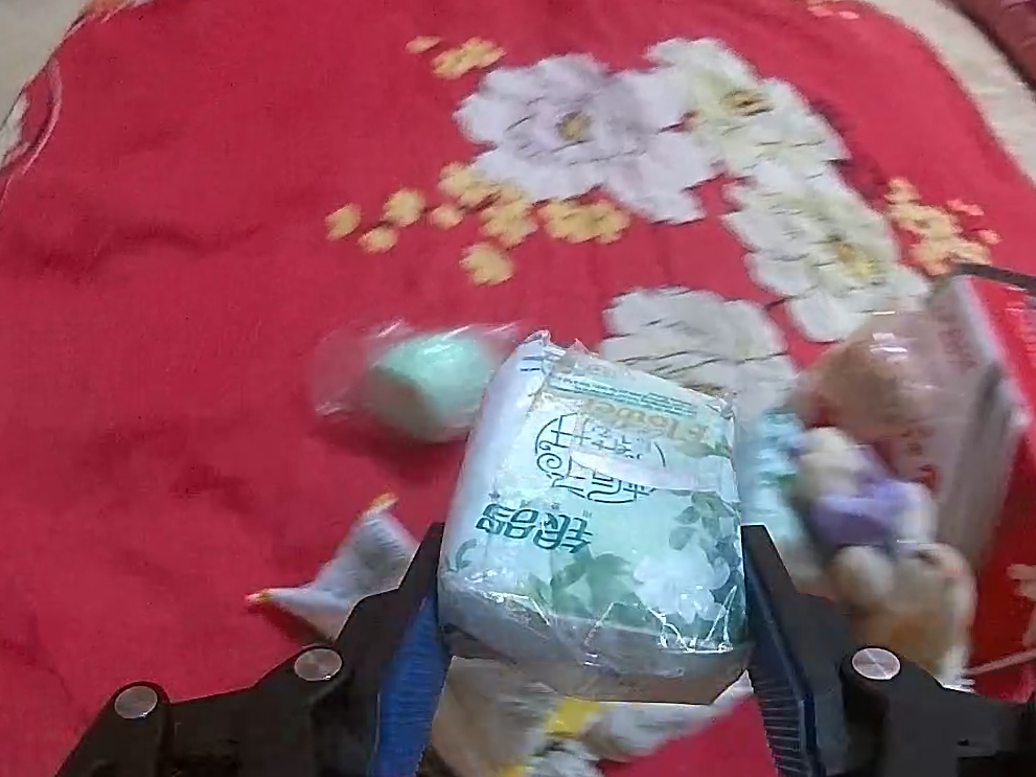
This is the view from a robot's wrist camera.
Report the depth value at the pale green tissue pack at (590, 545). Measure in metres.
Looks like 0.101 metres.
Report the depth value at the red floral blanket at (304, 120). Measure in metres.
Looks like 0.320 metres.
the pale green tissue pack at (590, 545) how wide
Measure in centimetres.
5.1 centimetres, roughly.
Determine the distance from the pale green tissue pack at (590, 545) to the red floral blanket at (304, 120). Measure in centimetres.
About 32.5 centimetres.
